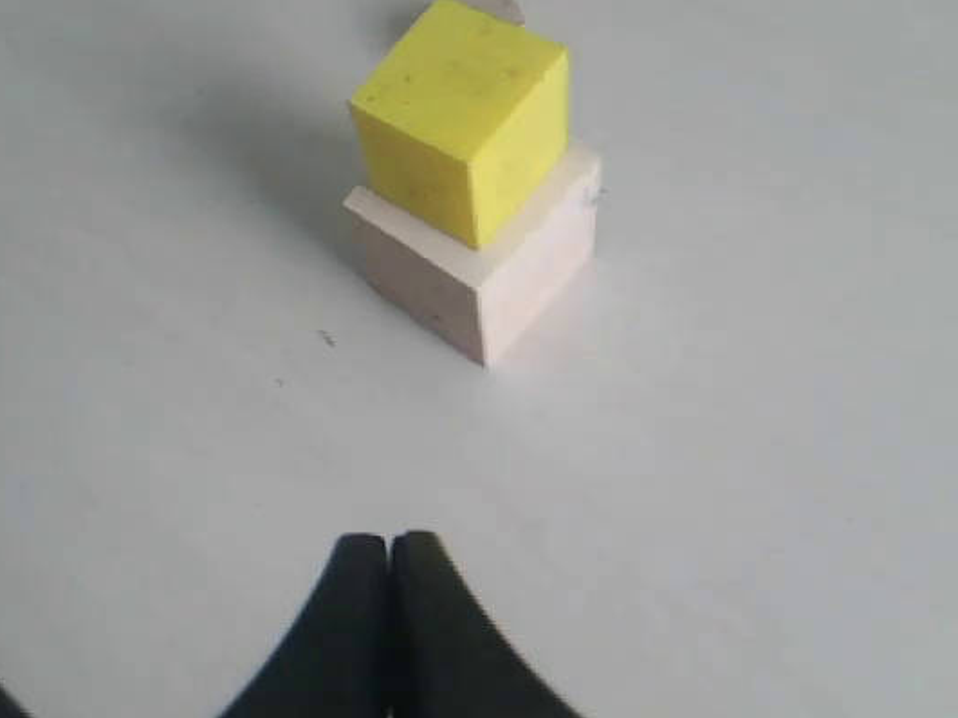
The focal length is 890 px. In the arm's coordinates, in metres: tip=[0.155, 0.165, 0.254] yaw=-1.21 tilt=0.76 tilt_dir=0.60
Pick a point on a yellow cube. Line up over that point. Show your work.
Yellow cube: at (462, 112)
Where the gripper would land: (515, 675)
Error right in the picture: about -0.002 m
Error up in the picture: about 0.189 m
Picture right, in the arm's axes = (cos(yaw), sin(yaw)) = (cos(-1.21), sin(-1.21)) = (0.353, -0.936)
Picture up, in the arm's axes = (-sin(yaw), cos(yaw)) = (0.936, 0.353)
Move = error right * picture right + error up * picture up = -0.002 * (0.353, -0.936) + 0.189 * (0.936, 0.353) = (0.176, 0.069) m
New position = tip + move = (0.155, 0.165) + (0.176, 0.069) = (0.331, 0.234) m
Length of the move = sqrt(0.176^2 + 0.069^2) = 0.189 m
Lined up already (within 0.02 m)? 0.189 >= 0.02, so no
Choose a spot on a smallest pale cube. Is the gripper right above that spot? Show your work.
Smallest pale cube: at (479, 298)
Where the gripper would land: (515, 675)
Error right in the picture: about -0.004 m
Error up in the picture: about 0.145 m
Picture right, in the arm's axes = (cos(yaw), sin(yaw)) = (cos(-1.21), sin(-1.21)) = (0.353, -0.936)
Picture up, in the arm's axes = (-sin(yaw), cos(yaw)) = (0.936, 0.353)
Move = error right * picture right + error up * picture up = -0.004 * (0.353, -0.936) + 0.145 * (0.936, 0.353) = (0.134, 0.055) m
New position = tip + move = (0.155, 0.165) + (0.134, 0.055) = (0.289, 0.220) m
Length of the move = sqrt(0.134^2 + 0.055^2) = 0.145 m
Lined up (within 0.02 m)? 0.145 >= 0.02, so no
